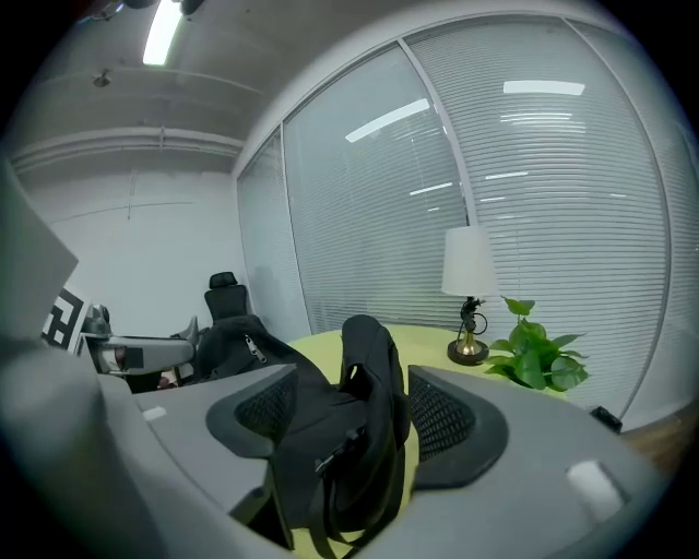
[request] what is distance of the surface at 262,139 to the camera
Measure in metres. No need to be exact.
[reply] 1.25
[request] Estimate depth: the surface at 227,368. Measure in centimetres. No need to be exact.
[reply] 20
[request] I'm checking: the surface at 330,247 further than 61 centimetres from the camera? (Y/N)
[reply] Y
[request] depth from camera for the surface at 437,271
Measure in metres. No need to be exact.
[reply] 0.67
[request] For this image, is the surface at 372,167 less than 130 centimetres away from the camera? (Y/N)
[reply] Y
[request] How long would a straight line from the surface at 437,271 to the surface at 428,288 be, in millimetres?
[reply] 88
